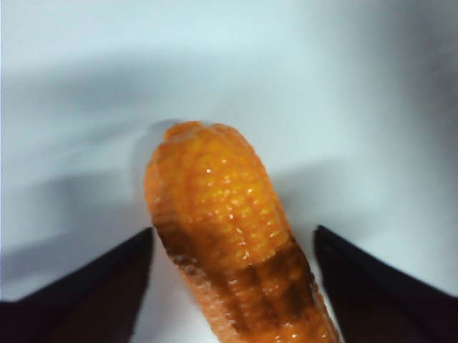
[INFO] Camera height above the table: 16.3 cm
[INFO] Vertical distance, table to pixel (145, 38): 0.0 cm
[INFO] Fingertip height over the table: 3.0 cm
